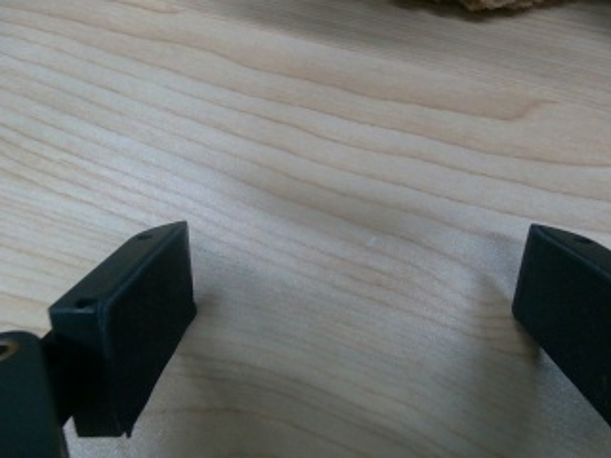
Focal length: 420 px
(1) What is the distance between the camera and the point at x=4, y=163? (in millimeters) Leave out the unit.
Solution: 128
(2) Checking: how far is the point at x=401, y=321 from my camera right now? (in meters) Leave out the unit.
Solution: 0.103
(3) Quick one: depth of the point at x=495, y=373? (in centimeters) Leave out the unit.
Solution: 9.6
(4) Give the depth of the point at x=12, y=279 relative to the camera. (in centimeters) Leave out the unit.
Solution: 11.1
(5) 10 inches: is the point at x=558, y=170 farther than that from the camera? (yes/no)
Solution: No
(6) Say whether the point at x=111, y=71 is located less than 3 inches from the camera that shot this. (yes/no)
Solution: No
